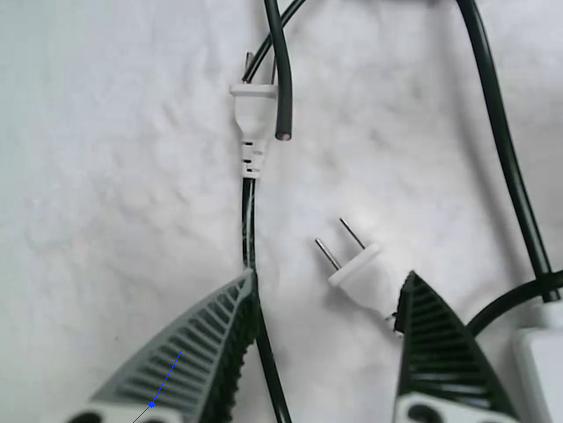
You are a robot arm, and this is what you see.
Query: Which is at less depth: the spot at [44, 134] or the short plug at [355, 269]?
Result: The short plug at [355, 269].
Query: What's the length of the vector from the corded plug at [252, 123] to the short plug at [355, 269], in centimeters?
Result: 7.1 cm.
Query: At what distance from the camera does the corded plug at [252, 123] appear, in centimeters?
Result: 16.0 cm.
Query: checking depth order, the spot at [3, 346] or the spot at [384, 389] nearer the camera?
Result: The spot at [384, 389].
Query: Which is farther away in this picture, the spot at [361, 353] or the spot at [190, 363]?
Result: The spot at [361, 353].
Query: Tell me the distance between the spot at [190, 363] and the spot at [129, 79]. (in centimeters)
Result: 15.1 cm.
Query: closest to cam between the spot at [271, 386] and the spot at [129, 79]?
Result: The spot at [271, 386].
